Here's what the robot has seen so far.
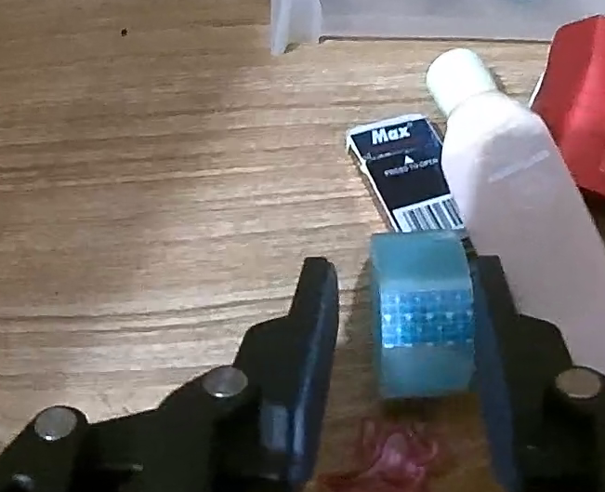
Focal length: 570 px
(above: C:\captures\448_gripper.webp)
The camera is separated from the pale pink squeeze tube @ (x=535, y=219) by 12.8 centimeters.
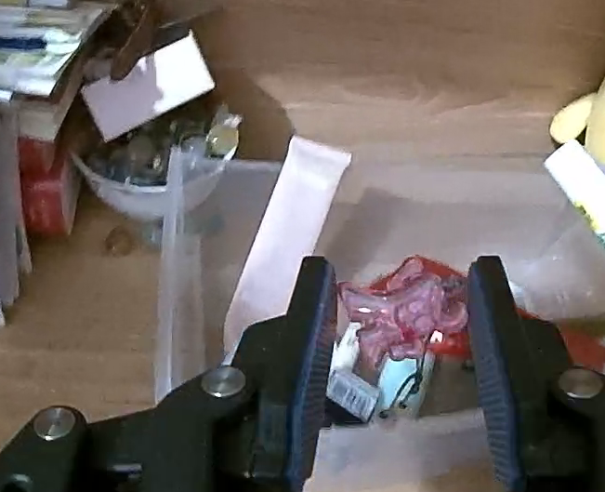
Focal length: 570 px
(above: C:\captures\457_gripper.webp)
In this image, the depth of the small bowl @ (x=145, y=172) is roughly 31.3 centimeters.
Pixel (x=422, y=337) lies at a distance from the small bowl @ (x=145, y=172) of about 17.4 centimeters.
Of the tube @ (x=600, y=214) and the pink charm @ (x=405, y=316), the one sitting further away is the pink charm.
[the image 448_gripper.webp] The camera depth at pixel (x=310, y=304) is 10.6 centimeters.
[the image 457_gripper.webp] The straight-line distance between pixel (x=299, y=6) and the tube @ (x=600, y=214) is 26.1 centimeters.
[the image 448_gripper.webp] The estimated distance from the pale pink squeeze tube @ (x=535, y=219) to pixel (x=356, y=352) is 5.6 centimeters.
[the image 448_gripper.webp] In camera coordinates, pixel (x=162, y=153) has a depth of 17.5 centimeters.
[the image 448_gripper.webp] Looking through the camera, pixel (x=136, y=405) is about 13.6 centimeters away.
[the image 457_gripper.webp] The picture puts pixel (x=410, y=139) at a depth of 45.1 centimeters.
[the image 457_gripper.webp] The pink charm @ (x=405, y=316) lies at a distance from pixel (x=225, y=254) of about 11.8 centimeters.
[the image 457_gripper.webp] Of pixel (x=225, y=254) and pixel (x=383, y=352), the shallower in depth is pixel (x=383, y=352).
